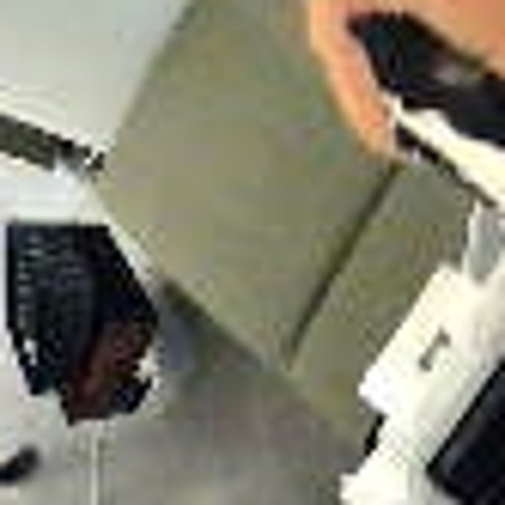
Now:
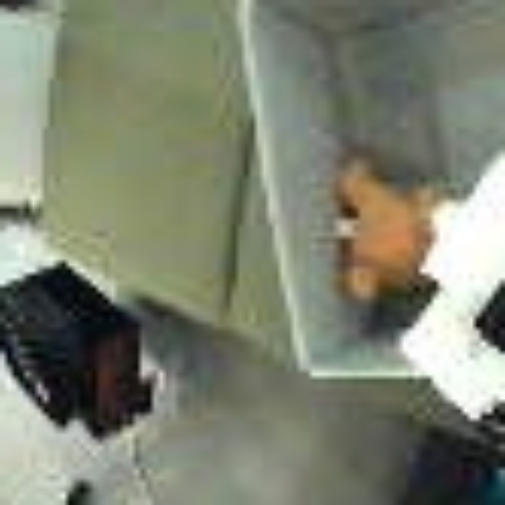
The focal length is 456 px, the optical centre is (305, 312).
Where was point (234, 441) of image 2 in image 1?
[205, 467]
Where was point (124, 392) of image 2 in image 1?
[115, 382]
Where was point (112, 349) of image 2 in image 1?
[120, 332]
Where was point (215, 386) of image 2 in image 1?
[211, 409]
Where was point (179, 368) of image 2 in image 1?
[181, 376]
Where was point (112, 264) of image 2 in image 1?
[165, 247]
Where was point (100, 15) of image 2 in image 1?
out of view
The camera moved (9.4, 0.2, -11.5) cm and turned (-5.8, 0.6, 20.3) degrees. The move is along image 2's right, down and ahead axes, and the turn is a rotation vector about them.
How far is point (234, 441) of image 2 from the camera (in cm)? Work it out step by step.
In image 1: (205, 467)
Lens distortion: too large to triangulate
Depth: about 133.8 cm
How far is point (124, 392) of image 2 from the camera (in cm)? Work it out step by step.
In image 1: (115, 382)
Lens distortion: too large to triangulate
Depth: about 120.1 cm
